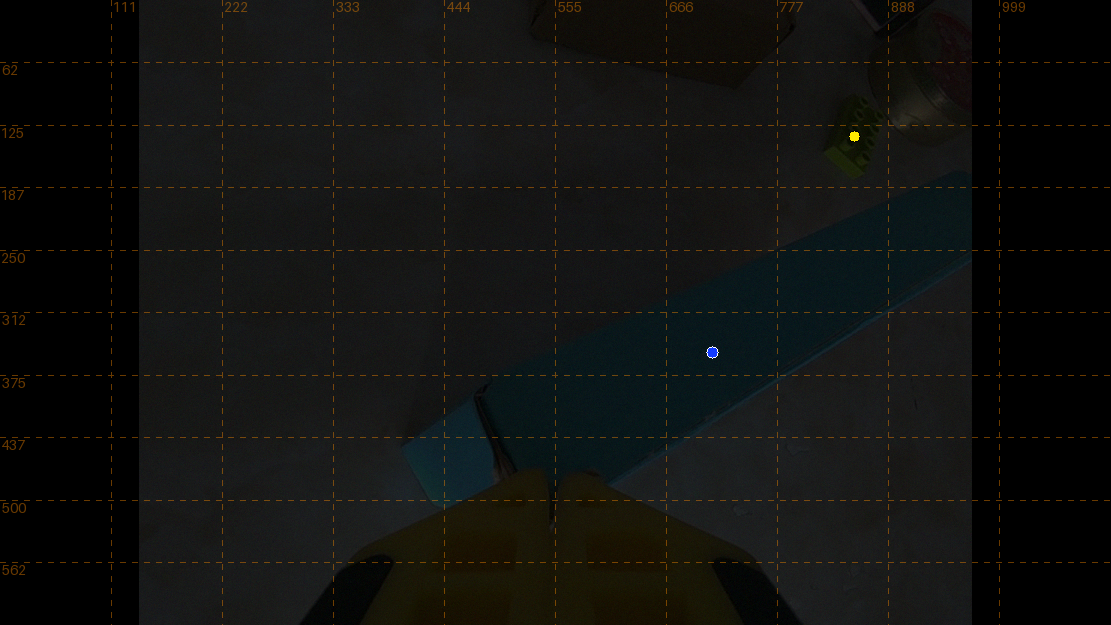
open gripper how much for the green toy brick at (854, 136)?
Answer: Roughly 3.4 cm.
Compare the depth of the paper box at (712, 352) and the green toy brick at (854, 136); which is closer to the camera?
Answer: The paper box.
